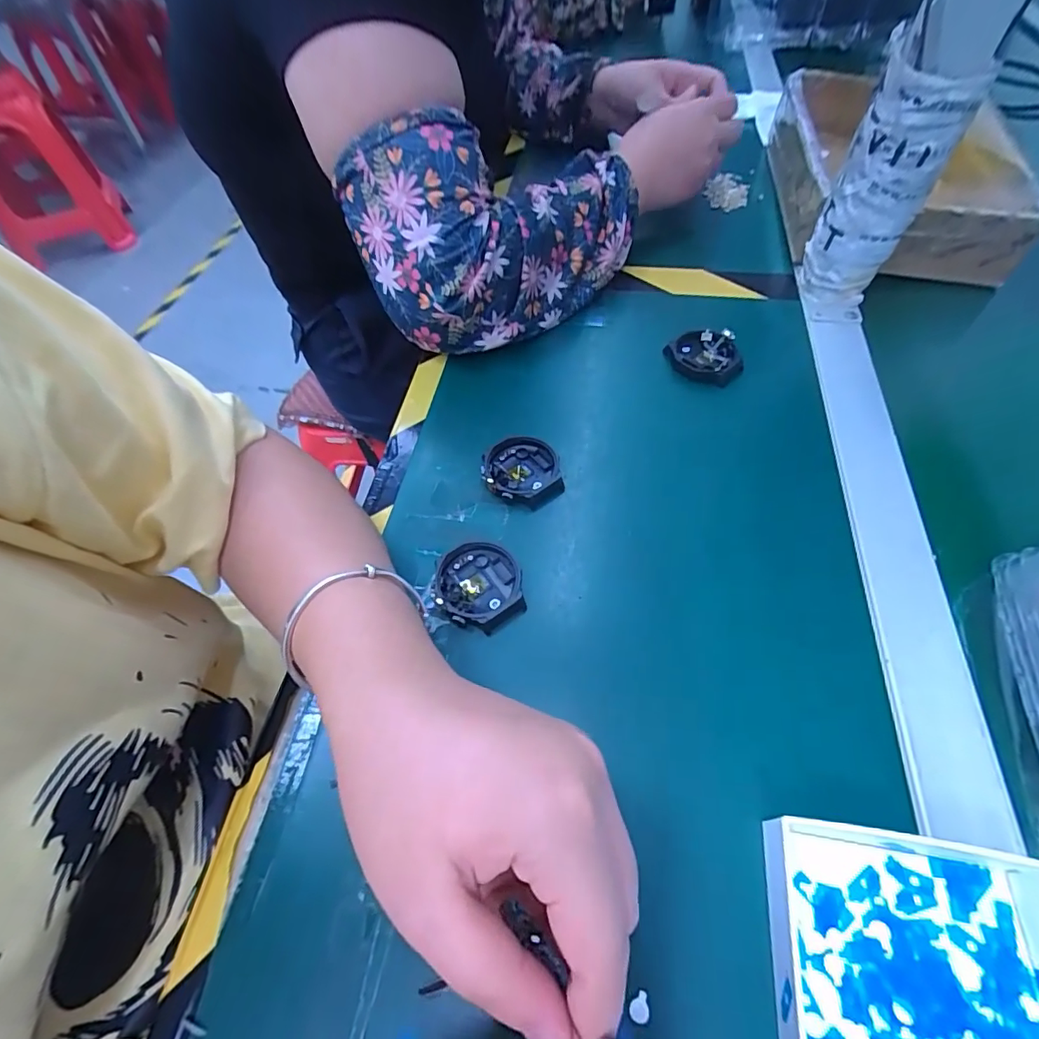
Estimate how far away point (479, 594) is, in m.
0.286
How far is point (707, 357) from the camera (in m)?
0.390
